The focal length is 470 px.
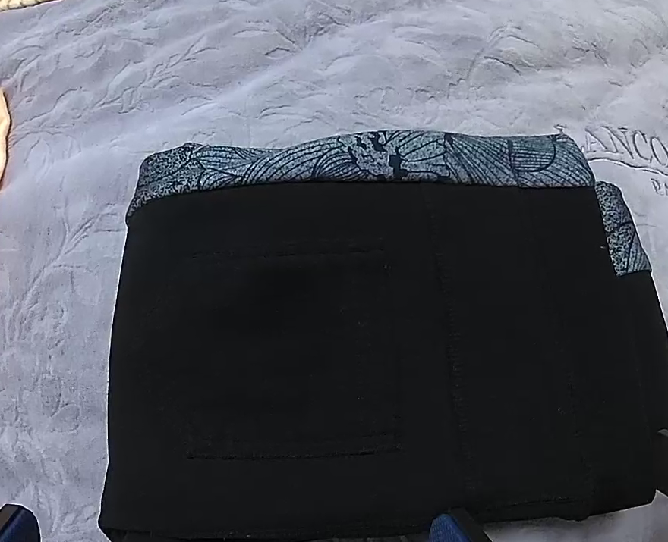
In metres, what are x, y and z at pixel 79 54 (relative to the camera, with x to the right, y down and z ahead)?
(-0.230, -0.229, 0.380)

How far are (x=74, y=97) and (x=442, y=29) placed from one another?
1.119 ft

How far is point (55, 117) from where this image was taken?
0.356 metres

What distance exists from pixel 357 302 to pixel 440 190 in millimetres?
81

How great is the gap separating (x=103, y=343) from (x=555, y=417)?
0.892 ft

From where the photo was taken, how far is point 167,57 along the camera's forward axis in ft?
1.228

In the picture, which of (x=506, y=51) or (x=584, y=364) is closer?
(x=584, y=364)

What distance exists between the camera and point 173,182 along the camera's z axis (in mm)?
254

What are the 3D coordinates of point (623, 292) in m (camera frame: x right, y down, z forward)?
(0.174, 0.002, 0.241)

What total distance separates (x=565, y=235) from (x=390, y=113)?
0.165 meters

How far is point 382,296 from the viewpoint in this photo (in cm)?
24.1

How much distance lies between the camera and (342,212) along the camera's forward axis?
0.830ft

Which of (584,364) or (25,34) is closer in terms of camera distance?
(584,364)

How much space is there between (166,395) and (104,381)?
0.233ft

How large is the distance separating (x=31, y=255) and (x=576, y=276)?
364mm

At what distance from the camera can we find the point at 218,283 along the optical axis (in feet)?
0.785

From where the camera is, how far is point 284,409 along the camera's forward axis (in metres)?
0.220

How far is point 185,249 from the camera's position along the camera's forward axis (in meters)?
0.245

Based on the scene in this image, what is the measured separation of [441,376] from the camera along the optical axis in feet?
0.742

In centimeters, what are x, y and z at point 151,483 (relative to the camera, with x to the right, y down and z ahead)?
(-9.1, 10.7, 20.6)
